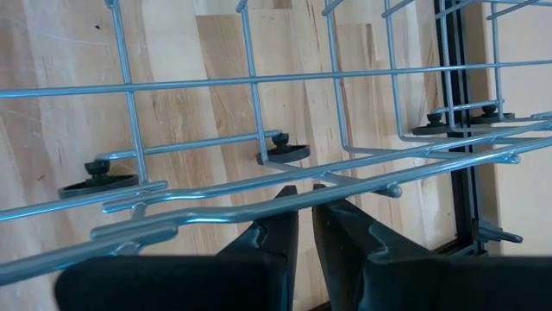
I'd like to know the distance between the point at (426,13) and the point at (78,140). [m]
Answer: around 0.357 m
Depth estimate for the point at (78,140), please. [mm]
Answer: around 190 mm
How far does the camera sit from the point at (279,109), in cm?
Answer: around 24.5 cm
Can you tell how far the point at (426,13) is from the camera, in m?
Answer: around 0.309 m
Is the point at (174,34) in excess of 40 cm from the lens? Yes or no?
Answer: no
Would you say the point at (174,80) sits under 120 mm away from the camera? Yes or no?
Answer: no
